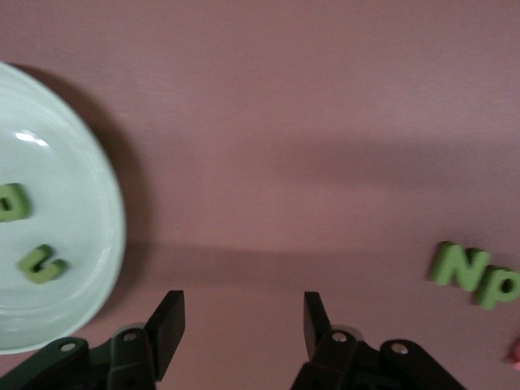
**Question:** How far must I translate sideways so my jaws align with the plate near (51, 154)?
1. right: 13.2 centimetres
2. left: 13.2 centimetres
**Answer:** 2

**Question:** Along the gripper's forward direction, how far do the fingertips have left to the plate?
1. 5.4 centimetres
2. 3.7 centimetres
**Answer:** 1

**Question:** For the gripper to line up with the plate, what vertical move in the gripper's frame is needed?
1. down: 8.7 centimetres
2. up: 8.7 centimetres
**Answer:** 2

